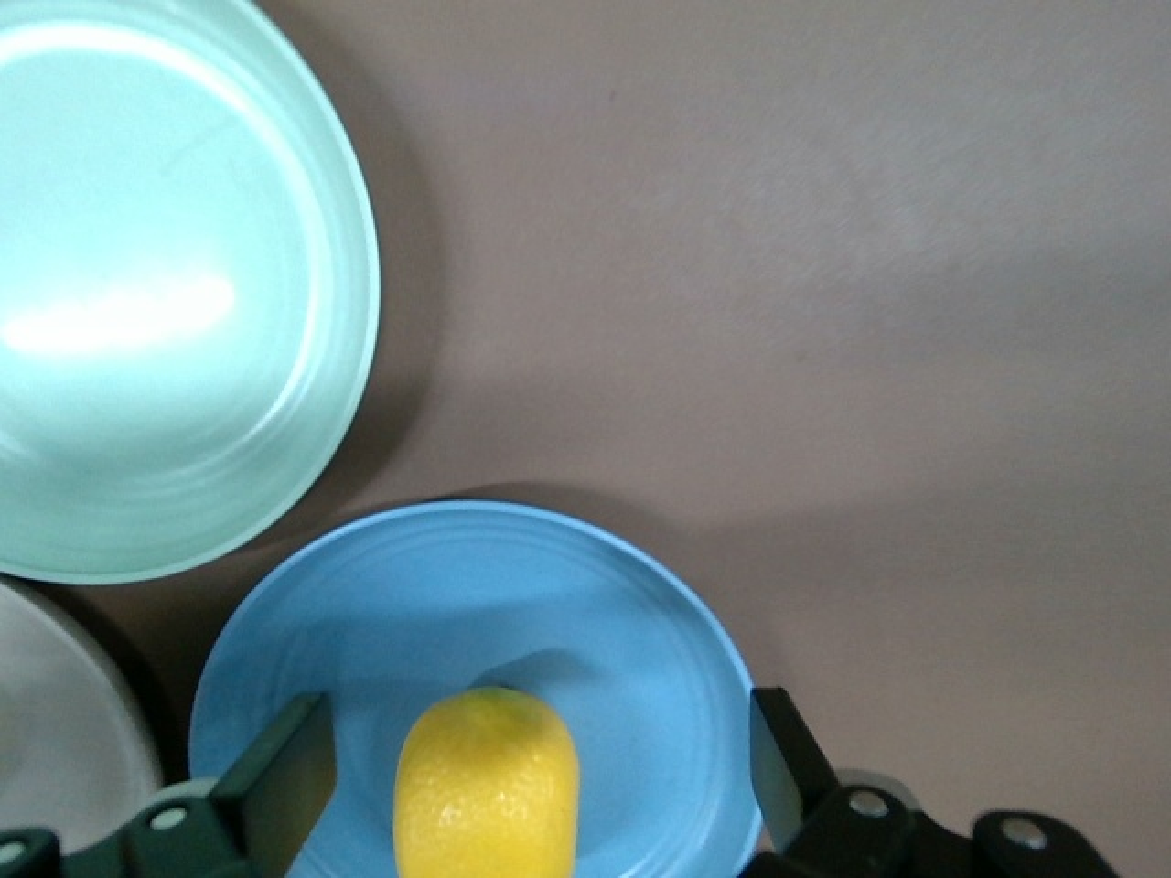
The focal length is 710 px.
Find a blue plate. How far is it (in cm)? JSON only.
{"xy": [624, 622], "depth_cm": 23.7}
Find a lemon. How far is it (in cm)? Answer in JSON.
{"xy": [487, 781], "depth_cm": 20.2}
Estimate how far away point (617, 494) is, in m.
0.243
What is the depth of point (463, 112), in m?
0.222
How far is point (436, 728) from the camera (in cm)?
21.5
